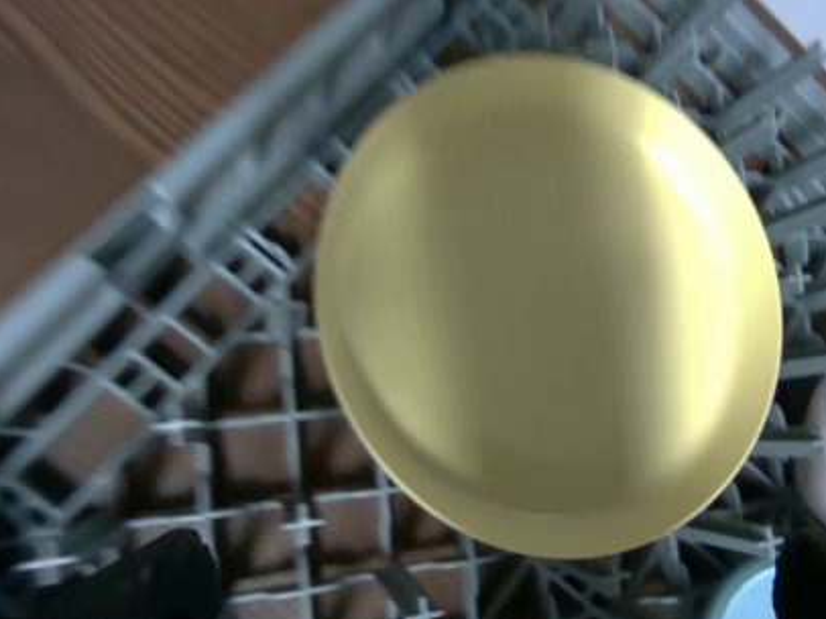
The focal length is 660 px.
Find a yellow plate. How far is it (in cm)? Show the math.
Position in the image: (548, 294)
Edge pixels: (409, 97), (689, 518)
Apparent span = √((689 − 409)² + (518 − 97)²) = 506 px
Actual span ≈ 18.4 cm
Depth = focal length × actual span ÷ apparent span = 660 × 18.4 ÷ 506 = 24.0 cm
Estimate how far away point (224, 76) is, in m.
0.320
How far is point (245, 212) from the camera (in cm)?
29.3
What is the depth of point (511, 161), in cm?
26.0
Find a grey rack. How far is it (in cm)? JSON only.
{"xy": [78, 442], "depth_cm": 27.8}
